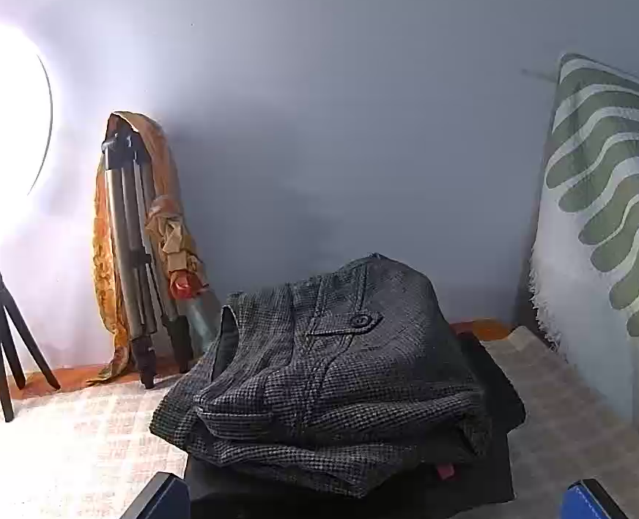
[INFO] estimated depth of pixel x=75, y=470: 14.4 in.
[INFO] distance from pixel x=572, y=409 to pixel x=250, y=401: 13.5 in.
[INFO] distance between pixel x=75, y=470 and pixel x=89, y=443: 1.6 in.
[INFO] camera distance difference pixel x=492, y=92 vs pixel x=532, y=502: 9.7 in.
